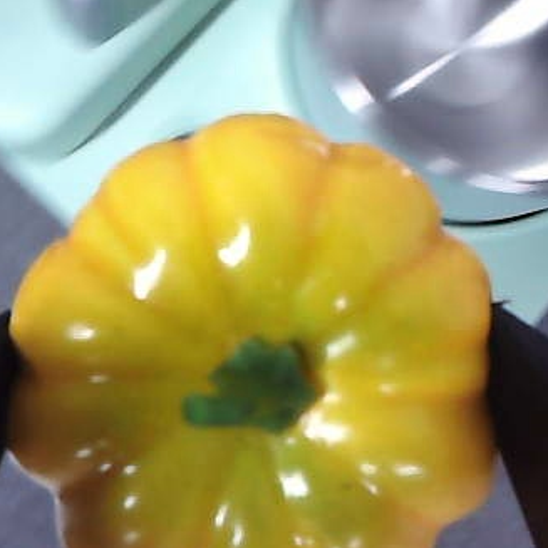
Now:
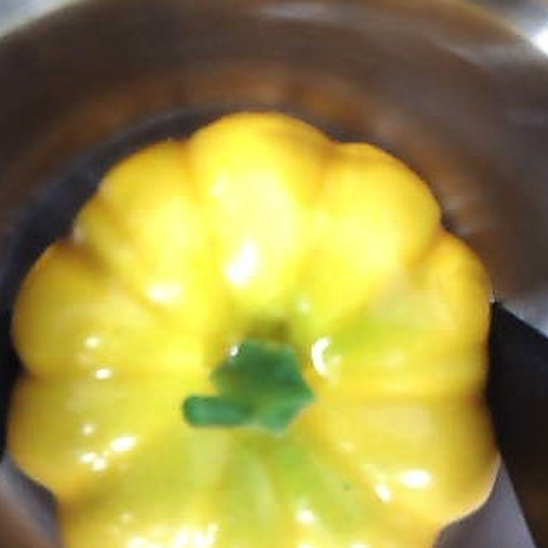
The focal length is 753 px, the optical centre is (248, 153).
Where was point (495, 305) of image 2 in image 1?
on the gripper
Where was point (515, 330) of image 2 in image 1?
on the gripper
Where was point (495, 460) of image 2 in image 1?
on the gripper
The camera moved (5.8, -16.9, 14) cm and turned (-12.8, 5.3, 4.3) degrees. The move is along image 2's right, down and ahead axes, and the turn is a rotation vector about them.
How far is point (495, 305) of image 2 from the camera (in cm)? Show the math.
In image 1: it moves with the camera, so can't triangulate
Depth ≈ 11.9 cm
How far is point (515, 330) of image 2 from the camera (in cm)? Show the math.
In image 1: it moves with the camera, so can't triangulate
Depth ≈ 11.0 cm
